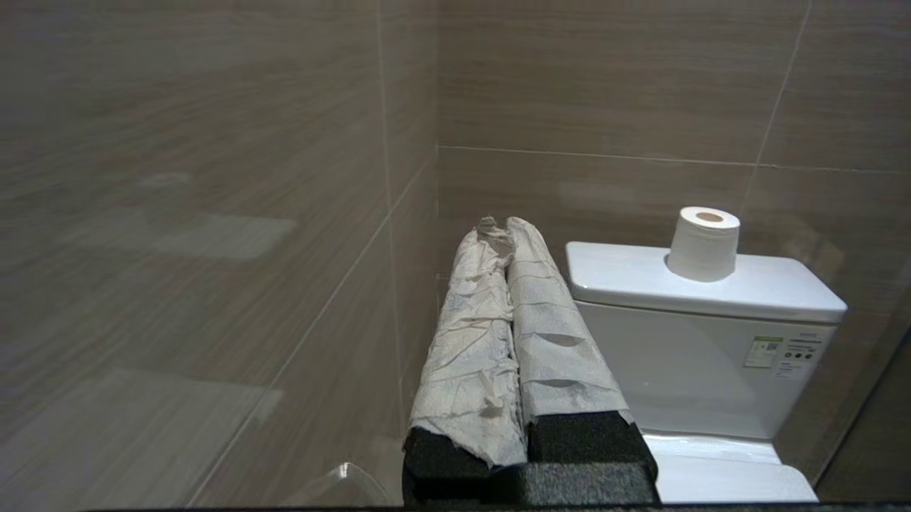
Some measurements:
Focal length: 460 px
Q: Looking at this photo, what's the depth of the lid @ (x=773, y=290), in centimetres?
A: 72.1 centimetres
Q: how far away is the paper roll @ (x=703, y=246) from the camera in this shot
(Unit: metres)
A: 0.720 metres
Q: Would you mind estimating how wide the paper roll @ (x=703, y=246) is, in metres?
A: 0.097 metres
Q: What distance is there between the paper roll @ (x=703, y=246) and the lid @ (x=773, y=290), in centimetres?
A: 13.2 centimetres
